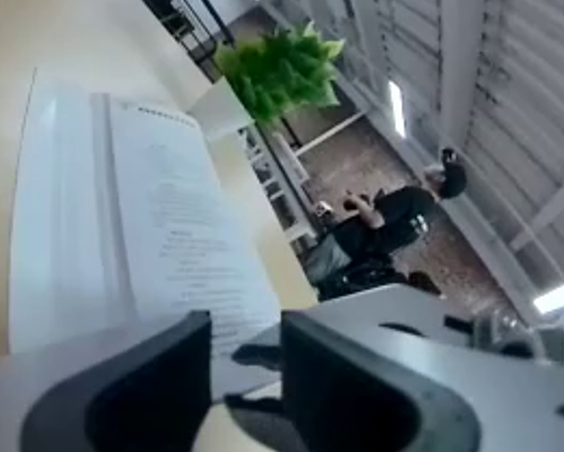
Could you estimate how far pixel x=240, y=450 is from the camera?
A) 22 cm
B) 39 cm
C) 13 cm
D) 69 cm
A)
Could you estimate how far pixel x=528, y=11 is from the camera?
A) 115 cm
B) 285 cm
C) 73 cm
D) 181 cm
D)
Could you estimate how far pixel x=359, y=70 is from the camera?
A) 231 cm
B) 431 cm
B)
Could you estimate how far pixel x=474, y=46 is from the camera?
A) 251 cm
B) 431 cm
A)
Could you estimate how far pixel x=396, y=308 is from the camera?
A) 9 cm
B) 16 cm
B)
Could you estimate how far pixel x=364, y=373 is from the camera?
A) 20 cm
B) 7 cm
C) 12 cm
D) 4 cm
B)
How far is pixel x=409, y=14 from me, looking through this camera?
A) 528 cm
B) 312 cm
B)
